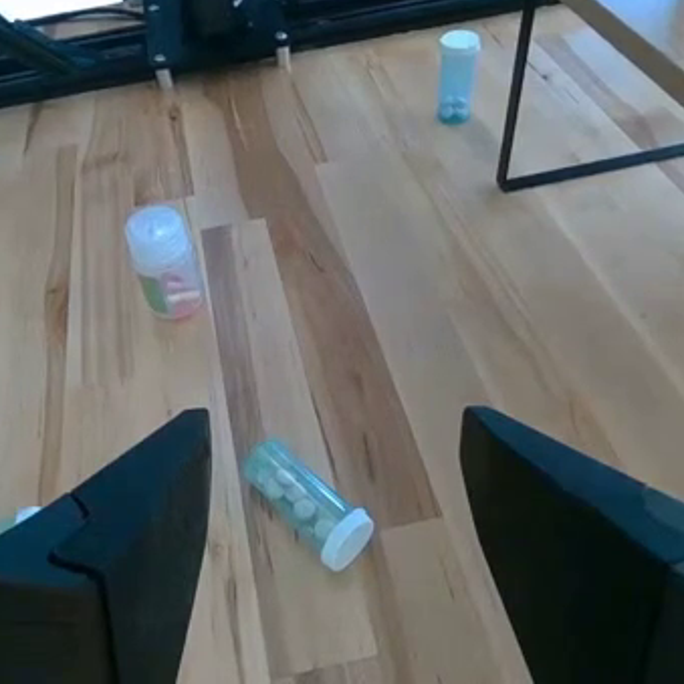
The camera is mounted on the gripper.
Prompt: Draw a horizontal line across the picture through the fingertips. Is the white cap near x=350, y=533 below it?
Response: Yes.

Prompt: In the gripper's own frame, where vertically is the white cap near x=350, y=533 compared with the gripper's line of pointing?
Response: Down by 0.121 m.

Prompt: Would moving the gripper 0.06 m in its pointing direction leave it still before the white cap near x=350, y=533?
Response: Yes.

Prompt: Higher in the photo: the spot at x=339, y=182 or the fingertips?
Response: The spot at x=339, y=182.

